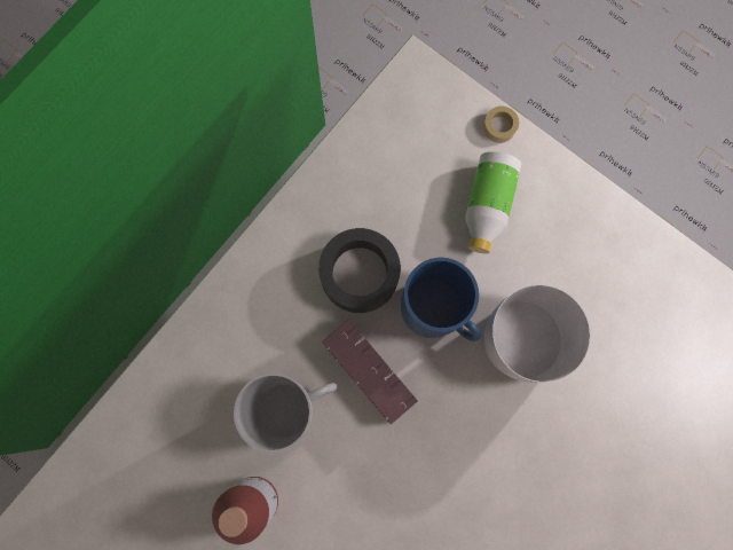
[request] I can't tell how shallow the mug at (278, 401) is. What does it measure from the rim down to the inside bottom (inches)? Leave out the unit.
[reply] 4.6
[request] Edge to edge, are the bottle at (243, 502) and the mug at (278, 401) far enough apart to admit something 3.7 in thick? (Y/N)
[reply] N
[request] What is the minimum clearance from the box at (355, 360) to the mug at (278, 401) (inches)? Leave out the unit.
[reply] 0.9
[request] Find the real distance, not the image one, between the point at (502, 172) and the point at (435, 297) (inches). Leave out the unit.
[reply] 7.6
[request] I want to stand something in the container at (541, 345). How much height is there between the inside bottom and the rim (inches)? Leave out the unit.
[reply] 3.9
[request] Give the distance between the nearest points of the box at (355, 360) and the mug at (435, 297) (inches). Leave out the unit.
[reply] 2.2
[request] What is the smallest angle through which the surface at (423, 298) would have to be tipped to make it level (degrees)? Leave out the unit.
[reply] 0
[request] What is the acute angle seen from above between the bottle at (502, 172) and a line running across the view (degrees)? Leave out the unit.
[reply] 75
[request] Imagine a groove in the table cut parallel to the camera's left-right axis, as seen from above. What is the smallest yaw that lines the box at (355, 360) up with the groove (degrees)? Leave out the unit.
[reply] 50
